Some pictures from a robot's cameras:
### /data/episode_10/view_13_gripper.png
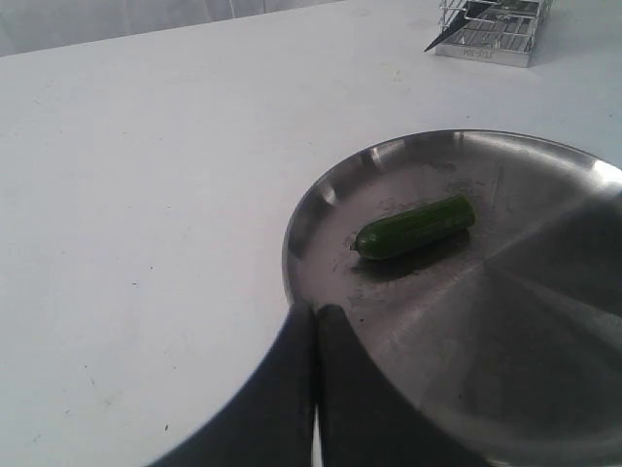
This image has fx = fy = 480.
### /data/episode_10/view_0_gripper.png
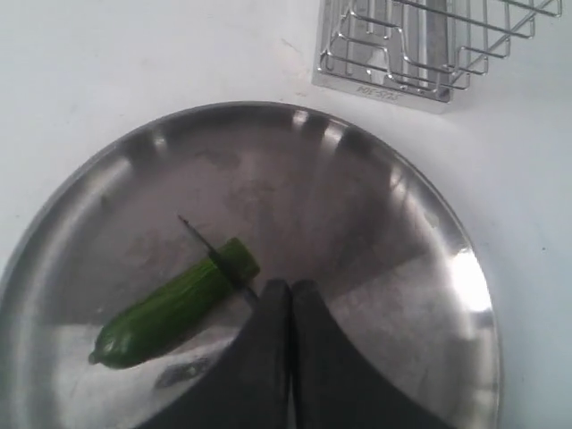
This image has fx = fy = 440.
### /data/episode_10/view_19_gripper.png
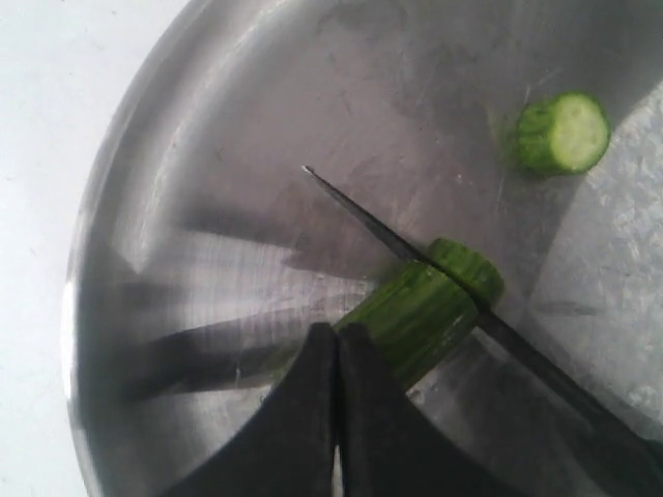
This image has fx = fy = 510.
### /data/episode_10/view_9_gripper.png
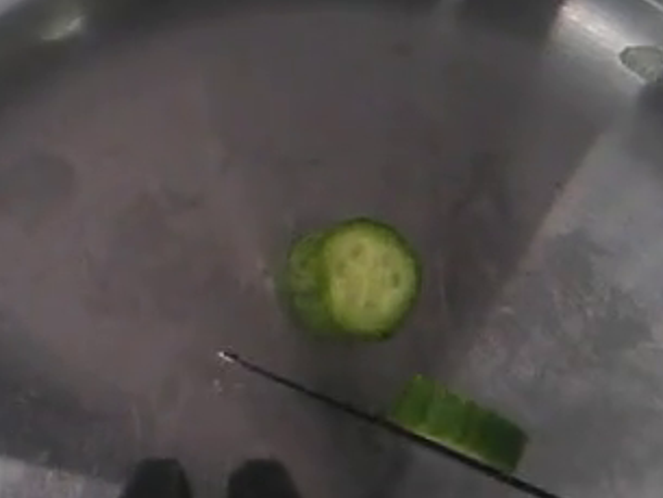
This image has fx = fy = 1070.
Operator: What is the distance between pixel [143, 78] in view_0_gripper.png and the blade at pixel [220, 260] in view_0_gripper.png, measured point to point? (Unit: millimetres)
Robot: roughly 134 mm
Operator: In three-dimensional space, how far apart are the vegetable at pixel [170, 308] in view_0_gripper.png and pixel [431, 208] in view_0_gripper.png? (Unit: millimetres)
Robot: roughly 172 mm
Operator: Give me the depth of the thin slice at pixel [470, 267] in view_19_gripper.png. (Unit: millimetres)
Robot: roughly 134 mm
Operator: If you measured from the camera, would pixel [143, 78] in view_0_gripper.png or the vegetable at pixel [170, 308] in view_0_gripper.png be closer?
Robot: the vegetable at pixel [170, 308] in view_0_gripper.png
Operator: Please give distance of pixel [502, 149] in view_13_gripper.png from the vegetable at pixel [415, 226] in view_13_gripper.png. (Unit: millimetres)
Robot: roughly 134 mm
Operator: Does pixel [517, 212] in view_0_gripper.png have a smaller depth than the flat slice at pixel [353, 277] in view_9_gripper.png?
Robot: no
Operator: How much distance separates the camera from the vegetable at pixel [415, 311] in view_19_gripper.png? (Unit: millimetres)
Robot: roughly 127 mm
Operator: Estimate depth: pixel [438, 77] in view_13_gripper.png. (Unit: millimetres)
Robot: roughly 503 mm
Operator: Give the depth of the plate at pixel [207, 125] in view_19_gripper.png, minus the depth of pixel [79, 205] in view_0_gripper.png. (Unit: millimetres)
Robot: -83 mm
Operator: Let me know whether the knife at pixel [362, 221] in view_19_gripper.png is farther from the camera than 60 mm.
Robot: yes
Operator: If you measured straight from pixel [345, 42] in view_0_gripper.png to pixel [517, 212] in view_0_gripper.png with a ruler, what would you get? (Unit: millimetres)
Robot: roughly 176 mm
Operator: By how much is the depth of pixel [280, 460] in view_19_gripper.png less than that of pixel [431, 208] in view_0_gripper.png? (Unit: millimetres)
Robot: 216 mm
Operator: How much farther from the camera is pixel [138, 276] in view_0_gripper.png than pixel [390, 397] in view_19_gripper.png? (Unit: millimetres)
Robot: 147 mm
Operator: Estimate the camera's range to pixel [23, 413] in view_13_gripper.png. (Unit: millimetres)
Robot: roughly 258 mm
